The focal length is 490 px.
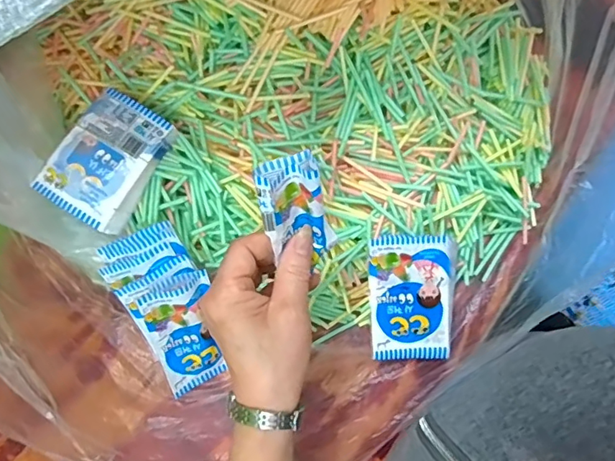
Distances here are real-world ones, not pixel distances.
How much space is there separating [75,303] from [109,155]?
0.464 ft

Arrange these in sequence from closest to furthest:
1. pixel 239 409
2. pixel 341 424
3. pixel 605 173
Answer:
pixel 239 409
pixel 605 173
pixel 341 424

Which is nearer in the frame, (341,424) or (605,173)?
(605,173)

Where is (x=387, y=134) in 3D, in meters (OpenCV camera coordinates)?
(0.069, -0.083, 0.430)

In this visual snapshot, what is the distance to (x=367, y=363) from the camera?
455 millimetres

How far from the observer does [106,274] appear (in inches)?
15.95

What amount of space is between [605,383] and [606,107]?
250mm

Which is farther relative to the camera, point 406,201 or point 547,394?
point 406,201

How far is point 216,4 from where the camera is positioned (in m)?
0.412

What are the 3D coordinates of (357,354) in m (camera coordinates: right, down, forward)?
(0.046, 0.113, 0.454)

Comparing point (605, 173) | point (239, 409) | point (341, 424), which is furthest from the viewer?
point (341, 424)

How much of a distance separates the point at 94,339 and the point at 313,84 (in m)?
0.301

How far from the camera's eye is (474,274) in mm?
468

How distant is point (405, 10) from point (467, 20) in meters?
0.070

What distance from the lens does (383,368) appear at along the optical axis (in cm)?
45.6

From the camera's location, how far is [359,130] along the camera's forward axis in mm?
435

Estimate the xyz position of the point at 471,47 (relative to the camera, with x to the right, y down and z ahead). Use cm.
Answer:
(14.5, -16.2, 44.4)

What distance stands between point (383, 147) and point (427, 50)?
0.094m

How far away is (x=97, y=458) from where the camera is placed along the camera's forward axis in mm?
364

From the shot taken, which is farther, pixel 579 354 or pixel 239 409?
pixel 239 409

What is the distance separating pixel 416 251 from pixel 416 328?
6.8 centimetres

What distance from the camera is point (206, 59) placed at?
1.411 ft

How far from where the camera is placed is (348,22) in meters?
0.409
